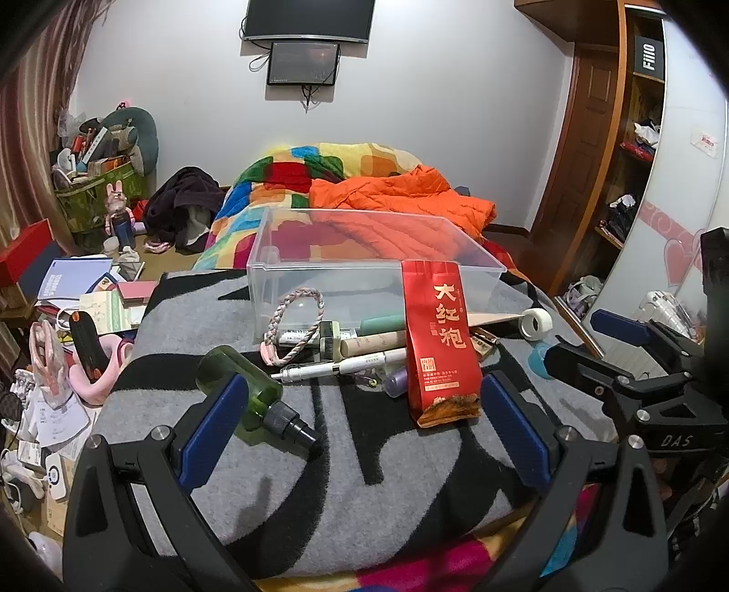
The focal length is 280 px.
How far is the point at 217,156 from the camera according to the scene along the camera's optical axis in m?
1.446

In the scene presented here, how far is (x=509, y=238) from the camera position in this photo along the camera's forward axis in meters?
2.259

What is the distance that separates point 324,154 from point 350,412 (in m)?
0.932

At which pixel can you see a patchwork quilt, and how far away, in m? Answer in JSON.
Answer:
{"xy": [319, 169], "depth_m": 0.870}

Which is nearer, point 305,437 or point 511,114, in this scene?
point 305,437

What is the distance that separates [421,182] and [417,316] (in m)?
0.642

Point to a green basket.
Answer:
[100,191]

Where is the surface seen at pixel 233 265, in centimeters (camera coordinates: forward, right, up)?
(47.4, -24.3, 5.2)

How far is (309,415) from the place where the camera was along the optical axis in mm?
188

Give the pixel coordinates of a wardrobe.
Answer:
(638,137)

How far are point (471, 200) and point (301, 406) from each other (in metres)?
0.679

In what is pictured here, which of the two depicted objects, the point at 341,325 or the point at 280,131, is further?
the point at 280,131

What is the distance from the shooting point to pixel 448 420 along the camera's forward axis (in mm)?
181

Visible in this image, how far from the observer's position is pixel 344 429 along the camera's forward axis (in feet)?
0.596

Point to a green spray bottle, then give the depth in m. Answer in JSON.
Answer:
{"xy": [255, 392], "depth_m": 0.156}

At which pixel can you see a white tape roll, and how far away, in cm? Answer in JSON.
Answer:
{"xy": [536, 323], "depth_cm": 29.0}

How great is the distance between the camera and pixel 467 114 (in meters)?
1.582

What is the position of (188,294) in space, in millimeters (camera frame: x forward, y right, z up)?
(281, -206, -1)

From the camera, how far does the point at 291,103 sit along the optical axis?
1368 mm

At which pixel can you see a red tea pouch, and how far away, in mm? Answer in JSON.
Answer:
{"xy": [440, 342], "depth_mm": 207}

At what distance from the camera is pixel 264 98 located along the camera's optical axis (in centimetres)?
130.7

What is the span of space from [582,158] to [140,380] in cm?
256.6

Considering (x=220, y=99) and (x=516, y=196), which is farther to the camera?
(x=516, y=196)
